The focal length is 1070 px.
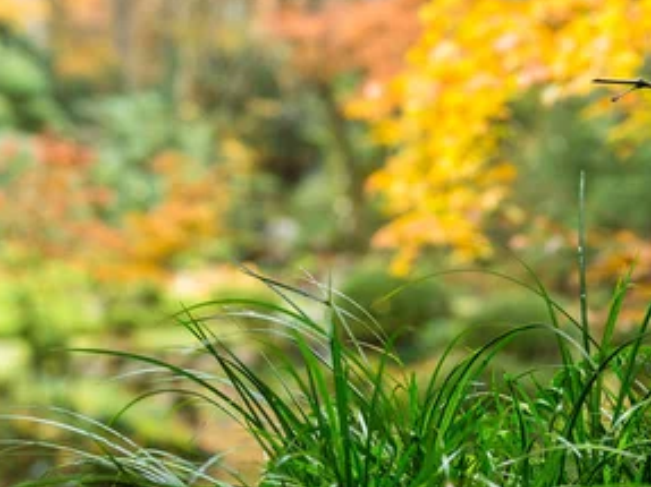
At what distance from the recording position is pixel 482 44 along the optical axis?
419 cm

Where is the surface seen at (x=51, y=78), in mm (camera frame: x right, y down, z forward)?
(-4283, -2594, 17531)

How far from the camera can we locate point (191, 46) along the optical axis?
63.8 feet

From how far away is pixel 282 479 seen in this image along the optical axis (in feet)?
4.91

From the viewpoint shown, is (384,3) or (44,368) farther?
(384,3)

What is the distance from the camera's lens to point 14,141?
41.3 feet

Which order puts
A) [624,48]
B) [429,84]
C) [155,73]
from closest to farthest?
1. [624,48]
2. [429,84]
3. [155,73]

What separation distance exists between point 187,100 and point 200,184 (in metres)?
6.45

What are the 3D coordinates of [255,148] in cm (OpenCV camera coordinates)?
(-111, -153, 1756)

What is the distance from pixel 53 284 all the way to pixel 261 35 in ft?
28.4

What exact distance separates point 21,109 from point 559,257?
9.91 meters

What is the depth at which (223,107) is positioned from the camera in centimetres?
1821

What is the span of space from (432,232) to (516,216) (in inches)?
22.7

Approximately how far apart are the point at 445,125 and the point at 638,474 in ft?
9.66

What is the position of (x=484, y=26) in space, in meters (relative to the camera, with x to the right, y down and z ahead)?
(0.60, -0.82, 4.04)

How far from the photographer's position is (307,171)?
58.7 ft

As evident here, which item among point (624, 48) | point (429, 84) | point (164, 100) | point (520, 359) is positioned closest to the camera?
point (624, 48)

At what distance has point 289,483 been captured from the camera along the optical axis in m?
1.51

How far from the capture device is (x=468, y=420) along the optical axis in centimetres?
164

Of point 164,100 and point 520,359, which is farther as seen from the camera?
point 164,100

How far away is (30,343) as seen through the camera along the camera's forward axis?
9663 millimetres

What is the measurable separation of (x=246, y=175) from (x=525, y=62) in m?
11.7

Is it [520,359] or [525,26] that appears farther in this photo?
[520,359]
